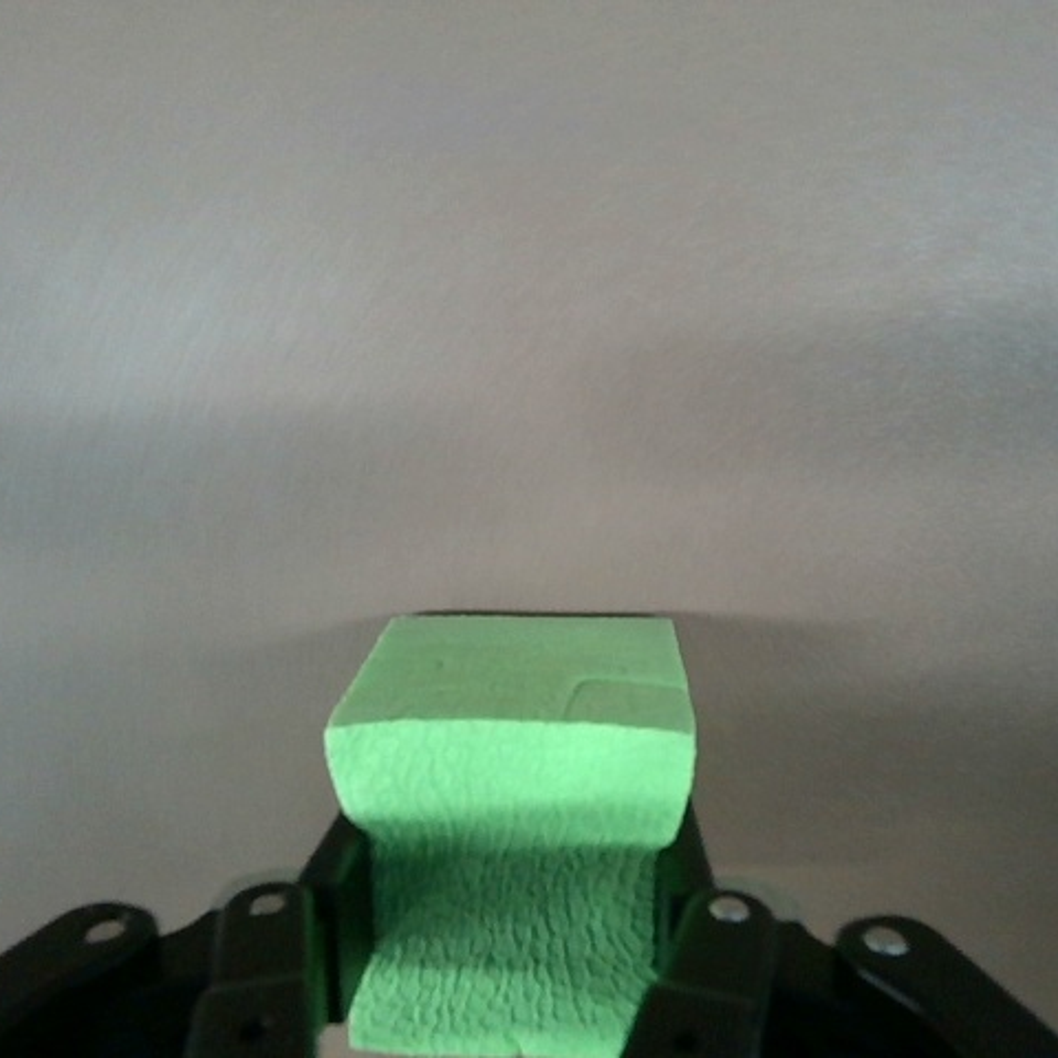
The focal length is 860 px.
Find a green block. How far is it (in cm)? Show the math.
Position in the image: (510, 754)
Edge pixels: (373, 837), (671, 837)
Size in pixels = 671 - 373 = 298 px
Real size ≈ 4.9 cm
Distance from the camera = focal length · real size / size in pixels = 860 · 4.9 / 298 = 14.1 cm
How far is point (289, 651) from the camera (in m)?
0.200
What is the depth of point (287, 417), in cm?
18.8
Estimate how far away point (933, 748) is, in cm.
19.6
